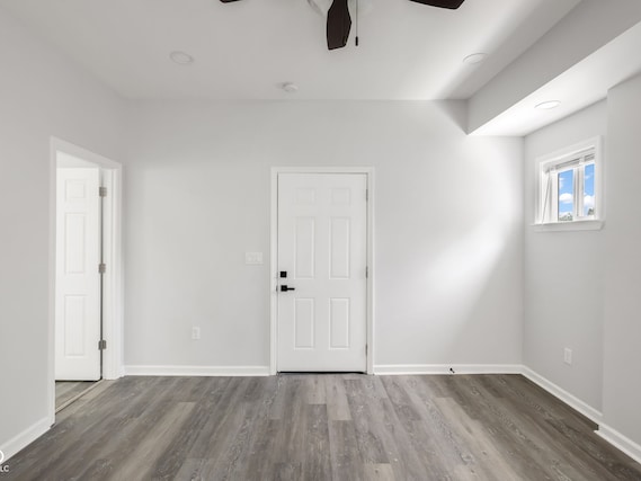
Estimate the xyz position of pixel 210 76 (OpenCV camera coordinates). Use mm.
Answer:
(-943, -1406, 2671)

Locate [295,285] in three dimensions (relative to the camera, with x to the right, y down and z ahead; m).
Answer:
(-0.25, 0.45, 3.16)

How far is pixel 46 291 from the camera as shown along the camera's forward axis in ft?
7.15

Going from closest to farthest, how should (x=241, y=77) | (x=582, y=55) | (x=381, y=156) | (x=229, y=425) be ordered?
1. (x=582, y=55)
2. (x=229, y=425)
3. (x=241, y=77)
4. (x=381, y=156)

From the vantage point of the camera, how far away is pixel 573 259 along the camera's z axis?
2.58 m

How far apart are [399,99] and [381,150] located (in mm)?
523

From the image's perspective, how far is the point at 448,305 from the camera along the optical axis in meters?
3.17

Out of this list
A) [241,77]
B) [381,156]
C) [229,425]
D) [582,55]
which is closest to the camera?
[582,55]

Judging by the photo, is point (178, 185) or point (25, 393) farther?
point (178, 185)

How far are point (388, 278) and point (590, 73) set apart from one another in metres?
2.11

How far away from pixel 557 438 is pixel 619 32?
2.45m

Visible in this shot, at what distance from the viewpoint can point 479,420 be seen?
7.68 feet

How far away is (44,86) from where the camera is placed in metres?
2.15

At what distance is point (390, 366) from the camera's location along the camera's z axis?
3147 millimetres

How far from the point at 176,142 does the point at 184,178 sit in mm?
371

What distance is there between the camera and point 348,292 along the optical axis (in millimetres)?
3169

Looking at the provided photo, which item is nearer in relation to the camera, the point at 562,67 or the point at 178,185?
the point at 562,67

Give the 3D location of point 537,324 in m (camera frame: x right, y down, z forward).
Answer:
(2.06, 0.80, 2.99)

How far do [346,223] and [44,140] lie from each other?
2449 mm

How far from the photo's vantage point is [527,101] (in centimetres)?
239

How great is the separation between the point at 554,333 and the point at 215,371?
124 inches

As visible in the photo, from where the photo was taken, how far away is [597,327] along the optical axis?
2.38 meters

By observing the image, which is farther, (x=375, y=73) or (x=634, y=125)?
(x=375, y=73)
